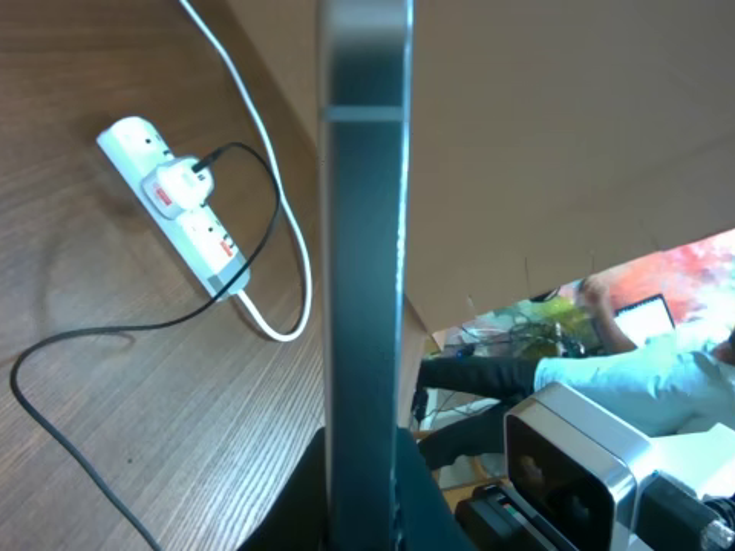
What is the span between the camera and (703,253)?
228.4 centimetres

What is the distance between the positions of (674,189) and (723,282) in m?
1.952

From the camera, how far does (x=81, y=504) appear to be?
1.158 feet

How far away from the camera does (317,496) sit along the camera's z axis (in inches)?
2.63

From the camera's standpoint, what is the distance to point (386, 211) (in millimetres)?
53

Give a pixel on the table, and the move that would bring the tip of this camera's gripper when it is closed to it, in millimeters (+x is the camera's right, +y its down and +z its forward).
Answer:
(28, 230), offset (-268, -70, 295)

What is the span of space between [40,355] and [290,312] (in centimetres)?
31.4

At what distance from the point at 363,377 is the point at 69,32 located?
591 millimetres

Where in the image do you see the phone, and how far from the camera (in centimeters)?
(365, 230), 5.4 centimeters

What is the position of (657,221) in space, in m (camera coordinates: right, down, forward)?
(0.475, -0.089, 0.809)

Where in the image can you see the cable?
[54,433]

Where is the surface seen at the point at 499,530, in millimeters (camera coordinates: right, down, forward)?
(50, 96, 186)

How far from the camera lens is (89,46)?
0.512 m

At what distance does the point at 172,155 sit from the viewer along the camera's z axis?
20.78 inches

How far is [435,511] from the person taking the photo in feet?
0.204

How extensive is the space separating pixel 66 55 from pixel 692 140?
0.829 metres

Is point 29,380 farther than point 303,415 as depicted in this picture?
No

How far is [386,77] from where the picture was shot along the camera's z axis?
0.161ft

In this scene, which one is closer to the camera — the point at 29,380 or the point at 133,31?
the point at 29,380

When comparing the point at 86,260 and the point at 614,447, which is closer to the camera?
the point at 614,447
